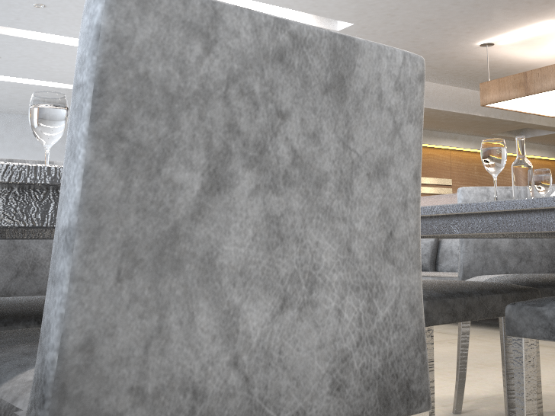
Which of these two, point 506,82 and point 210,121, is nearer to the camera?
point 210,121

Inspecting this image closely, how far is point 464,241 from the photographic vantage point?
230 centimetres

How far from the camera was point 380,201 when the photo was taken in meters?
0.68

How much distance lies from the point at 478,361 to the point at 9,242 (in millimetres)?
2488

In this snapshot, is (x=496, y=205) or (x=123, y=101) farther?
(x=496, y=205)

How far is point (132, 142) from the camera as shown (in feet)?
1.68

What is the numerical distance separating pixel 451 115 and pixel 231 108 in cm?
816

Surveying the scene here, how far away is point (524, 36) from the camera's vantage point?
6170mm

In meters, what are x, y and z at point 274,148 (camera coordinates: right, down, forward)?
(0.00, -0.05, 0.59)

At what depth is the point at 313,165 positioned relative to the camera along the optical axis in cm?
62

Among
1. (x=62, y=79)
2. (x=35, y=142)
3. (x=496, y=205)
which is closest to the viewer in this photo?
(x=496, y=205)

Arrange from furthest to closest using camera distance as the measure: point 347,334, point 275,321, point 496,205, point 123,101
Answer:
point 496,205
point 347,334
point 275,321
point 123,101

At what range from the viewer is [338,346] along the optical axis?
0.65 m

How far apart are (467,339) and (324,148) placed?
182cm

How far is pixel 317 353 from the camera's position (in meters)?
0.63

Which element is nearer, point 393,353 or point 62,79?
point 393,353

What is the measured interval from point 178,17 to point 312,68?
145 mm

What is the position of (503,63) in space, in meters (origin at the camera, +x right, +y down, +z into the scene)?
(2.44, -1.55, 7.12)

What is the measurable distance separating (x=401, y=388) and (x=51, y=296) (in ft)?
1.22

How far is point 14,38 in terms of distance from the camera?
6.17 m

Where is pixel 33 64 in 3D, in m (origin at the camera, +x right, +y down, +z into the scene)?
(-2.56, -1.51, 7.05)

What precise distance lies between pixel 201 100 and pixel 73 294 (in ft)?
0.59

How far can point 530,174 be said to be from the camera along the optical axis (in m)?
1.69
